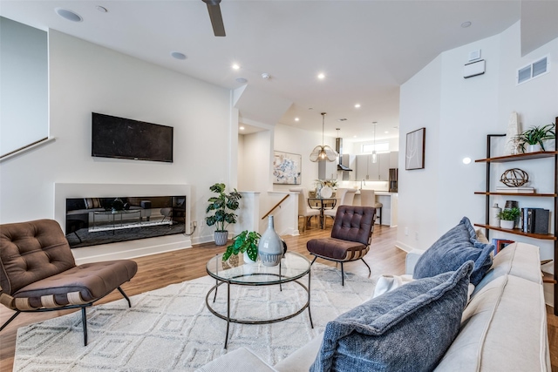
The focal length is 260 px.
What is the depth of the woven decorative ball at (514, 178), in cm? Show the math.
Edges: (499, 177), (528, 177)
Real size ~ 32.0 cm
Size in pixels = 528 - 499 = 29 px
Distance from the camera = focal length * real size / size in pixels = 260 * 32.0 / 29 = 286.9 cm
